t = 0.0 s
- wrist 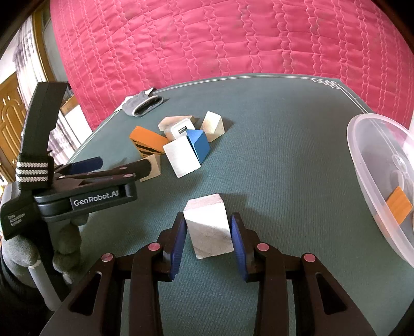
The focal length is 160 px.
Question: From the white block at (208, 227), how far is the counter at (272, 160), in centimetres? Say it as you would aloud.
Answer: ten centimetres

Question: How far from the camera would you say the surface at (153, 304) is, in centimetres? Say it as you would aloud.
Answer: four centimetres

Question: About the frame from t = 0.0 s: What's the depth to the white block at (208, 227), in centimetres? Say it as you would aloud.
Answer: eleven centimetres

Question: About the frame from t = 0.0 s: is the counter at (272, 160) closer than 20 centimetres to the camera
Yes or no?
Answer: yes

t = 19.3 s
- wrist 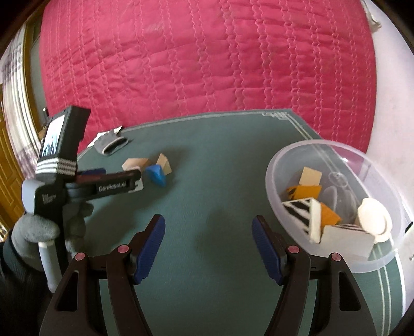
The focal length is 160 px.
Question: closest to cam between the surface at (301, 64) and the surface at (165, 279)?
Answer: the surface at (165, 279)

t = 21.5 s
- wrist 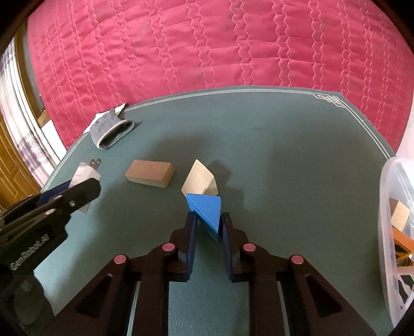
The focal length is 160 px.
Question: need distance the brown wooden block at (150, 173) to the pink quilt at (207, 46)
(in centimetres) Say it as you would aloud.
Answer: thirty-four centimetres

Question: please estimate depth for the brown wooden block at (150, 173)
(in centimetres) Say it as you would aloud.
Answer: seventeen centimetres

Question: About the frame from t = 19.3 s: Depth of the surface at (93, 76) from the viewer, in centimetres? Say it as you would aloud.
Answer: forty-four centimetres

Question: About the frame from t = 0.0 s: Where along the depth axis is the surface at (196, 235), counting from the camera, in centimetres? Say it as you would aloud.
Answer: eleven centimetres

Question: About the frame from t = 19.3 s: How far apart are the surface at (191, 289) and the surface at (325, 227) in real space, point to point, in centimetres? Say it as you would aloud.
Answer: fourteen centimetres

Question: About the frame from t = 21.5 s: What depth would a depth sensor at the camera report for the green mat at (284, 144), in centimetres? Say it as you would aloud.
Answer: nineteen centimetres

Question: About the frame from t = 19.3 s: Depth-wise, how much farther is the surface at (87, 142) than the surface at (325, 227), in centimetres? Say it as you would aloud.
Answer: fifty centimetres

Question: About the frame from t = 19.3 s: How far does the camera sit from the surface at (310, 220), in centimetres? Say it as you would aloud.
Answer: twelve centimetres

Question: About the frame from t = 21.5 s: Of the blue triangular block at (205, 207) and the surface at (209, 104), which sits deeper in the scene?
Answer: the surface at (209, 104)

